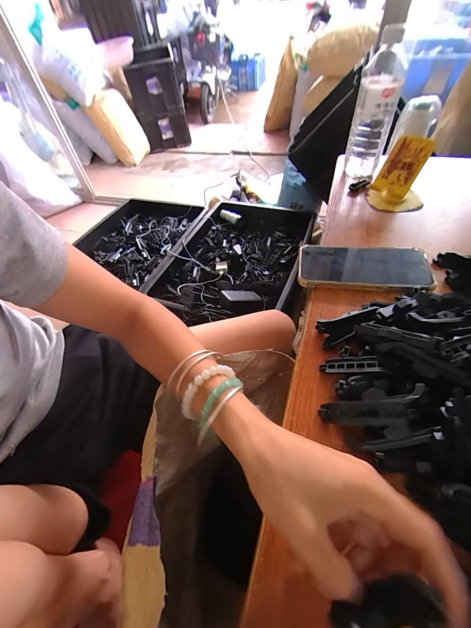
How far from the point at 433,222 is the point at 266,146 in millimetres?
2116

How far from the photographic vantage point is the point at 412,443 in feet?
0.693

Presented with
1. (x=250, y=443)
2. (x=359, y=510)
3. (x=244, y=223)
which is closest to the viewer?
(x=359, y=510)

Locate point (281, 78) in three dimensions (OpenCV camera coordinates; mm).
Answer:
(369, -1909, 2157)

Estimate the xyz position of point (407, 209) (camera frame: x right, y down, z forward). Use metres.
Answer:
(0.302, -0.184, 0.469)

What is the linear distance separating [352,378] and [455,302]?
0.546 ft

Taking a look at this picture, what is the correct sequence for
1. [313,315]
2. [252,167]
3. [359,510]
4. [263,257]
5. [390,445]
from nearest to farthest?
[359,510]
[390,445]
[313,315]
[263,257]
[252,167]

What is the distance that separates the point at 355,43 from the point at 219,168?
3.585 ft

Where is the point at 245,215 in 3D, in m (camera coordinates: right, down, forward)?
(0.042, -0.407, 1.099)

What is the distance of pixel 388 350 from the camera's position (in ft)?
0.825

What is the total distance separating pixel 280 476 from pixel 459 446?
147mm

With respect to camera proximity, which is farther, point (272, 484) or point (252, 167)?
point (252, 167)

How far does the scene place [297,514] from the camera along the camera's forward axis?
0.145 metres

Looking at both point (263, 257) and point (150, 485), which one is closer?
point (150, 485)

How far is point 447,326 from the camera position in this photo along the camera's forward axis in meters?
0.263

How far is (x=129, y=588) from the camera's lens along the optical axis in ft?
0.740

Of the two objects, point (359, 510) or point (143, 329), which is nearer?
point (359, 510)

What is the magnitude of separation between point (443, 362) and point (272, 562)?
0.210 metres

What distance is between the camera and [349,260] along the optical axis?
37.4cm

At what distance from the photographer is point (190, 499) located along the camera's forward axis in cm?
39.1

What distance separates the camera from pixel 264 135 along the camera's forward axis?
242.1 cm

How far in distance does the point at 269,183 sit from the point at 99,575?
60.91 inches

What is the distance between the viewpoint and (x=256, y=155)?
220.6cm
